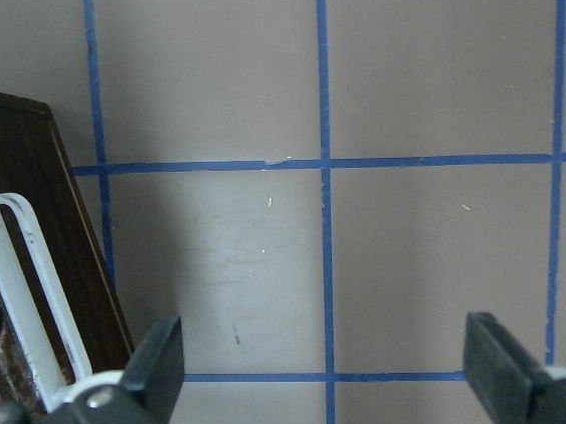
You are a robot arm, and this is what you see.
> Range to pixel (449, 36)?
Roughly 18.4 inches from the viewpoint.
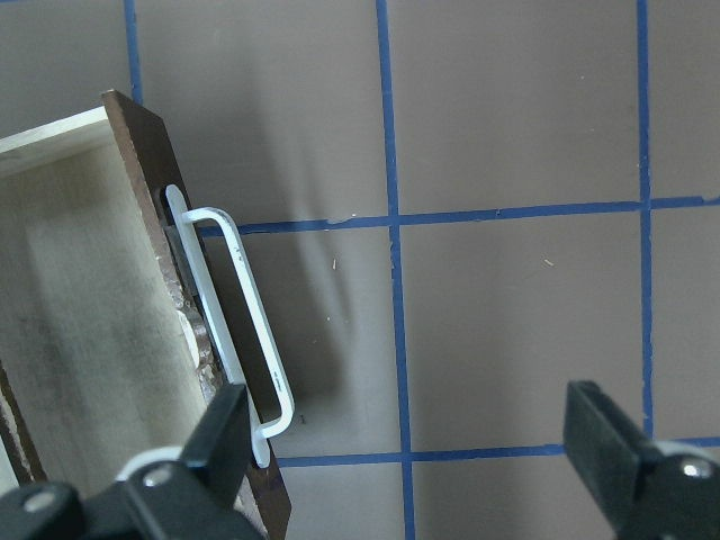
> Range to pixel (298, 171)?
Roughly 19.7 inches from the viewpoint.
